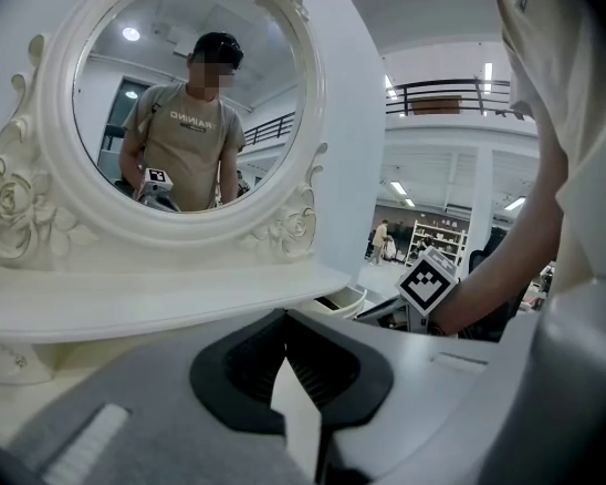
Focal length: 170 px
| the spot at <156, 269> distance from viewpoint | 20.3 cm |
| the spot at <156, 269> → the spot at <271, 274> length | 21.2 cm |
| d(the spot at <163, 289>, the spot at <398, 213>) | 626.7 cm |
